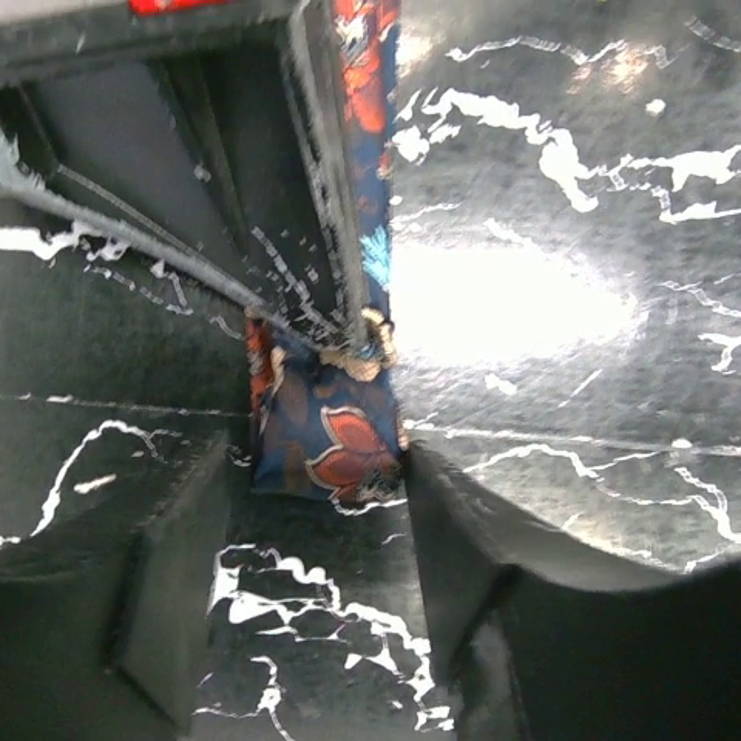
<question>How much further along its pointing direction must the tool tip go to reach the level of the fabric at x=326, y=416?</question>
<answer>Around 11 millimeters to go.</answer>
